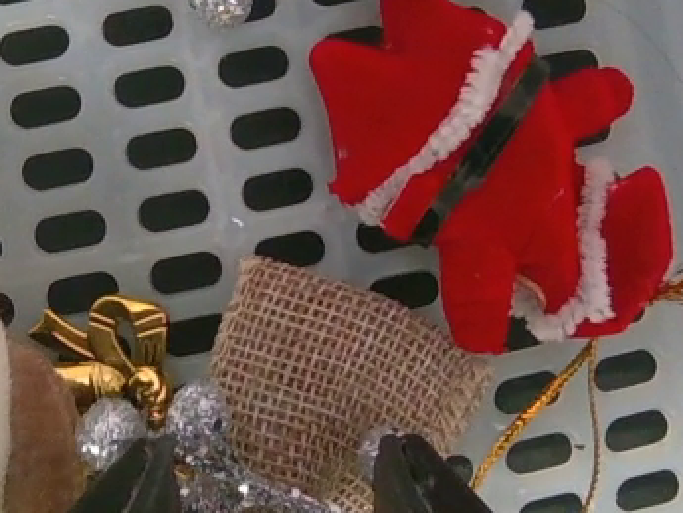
Question: After a 180-degree roll of the camera about its lens axis, is the red Santa suit at pixel (493, 185) pictured to the right or left of the burlap sack ornament at pixel (325, 373)?
Answer: left

Question: Turning the picture a quarter turn counterclockwise, is the burlap sack ornament at pixel (325, 373) then above or below the red Santa suit at pixel (493, 185)?
Answer: below

Question: If a level laser beam moves upward across the image from its bottom, which of the burlap sack ornament at pixel (325, 373) or the red Santa suit at pixel (493, 185) does it cross first?
Answer: the burlap sack ornament

